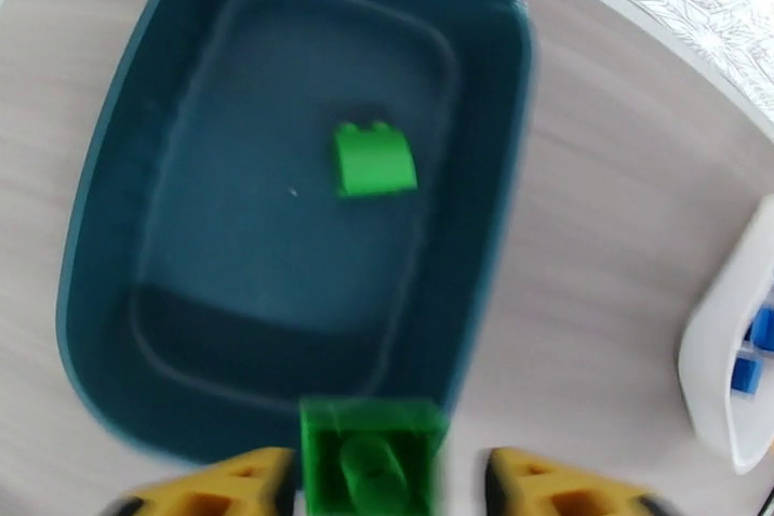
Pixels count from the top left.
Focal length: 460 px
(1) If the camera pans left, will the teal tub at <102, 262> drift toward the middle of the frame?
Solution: yes
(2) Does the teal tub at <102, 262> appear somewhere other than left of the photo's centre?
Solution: no
